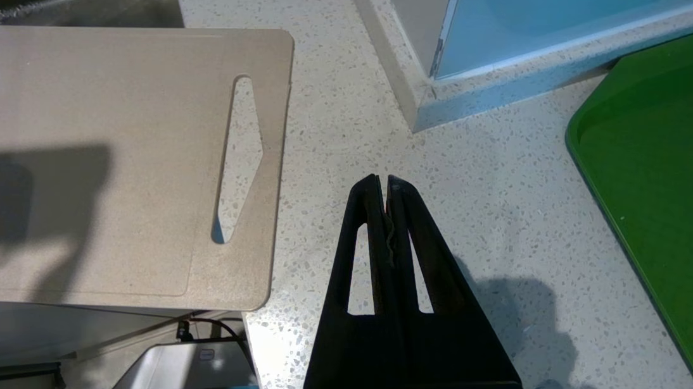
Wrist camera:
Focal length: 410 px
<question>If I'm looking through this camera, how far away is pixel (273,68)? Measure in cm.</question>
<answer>37.7 centimeters.</answer>
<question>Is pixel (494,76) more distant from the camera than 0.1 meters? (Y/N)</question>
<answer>Y.</answer>
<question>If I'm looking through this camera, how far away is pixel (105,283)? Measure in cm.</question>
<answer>31.0 centimeters.</answer>
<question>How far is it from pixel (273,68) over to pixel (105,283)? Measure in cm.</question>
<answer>23.1 centimeters.</answer>
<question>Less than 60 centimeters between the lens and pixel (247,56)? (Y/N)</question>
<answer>Y.</answer>
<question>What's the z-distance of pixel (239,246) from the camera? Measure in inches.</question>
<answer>12.6 inches.</answer>
